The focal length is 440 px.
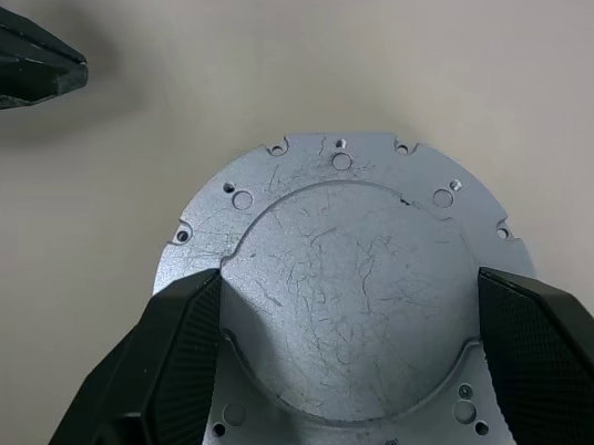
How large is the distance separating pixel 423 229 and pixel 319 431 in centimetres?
4.8

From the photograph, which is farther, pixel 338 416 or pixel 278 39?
pixel 278 39

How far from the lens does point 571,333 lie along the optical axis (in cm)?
6.5

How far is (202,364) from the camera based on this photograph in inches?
3.08

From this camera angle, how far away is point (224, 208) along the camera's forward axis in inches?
3.99

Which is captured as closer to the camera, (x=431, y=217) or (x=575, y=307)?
(x=575, y=307)

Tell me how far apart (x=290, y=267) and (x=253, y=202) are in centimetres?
1.8

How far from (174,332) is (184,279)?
2.2cm

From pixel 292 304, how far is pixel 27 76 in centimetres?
9.4

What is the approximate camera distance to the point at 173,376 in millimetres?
63

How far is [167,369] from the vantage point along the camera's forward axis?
62 mm

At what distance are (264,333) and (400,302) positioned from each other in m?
0.029

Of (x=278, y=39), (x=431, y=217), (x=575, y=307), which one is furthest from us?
(x=278, y=39)

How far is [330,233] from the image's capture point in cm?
9.6

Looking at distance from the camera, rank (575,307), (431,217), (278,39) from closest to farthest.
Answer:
1. (575,307)
2. (431,217)
3. (278,39)

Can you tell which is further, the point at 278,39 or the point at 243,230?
the point at 278,39

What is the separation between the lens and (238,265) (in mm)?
96

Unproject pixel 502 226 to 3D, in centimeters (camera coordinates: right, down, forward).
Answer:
(4.8, 0.1, 10.1)

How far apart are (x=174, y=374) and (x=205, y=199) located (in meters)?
0.048

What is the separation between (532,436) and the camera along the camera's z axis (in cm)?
7.1

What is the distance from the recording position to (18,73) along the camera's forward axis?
114mm

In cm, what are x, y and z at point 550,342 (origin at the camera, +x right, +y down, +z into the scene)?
(4.0, 1.9, 6.8)

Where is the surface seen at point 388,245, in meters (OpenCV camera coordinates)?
(0.020, 0.005, 0.095)
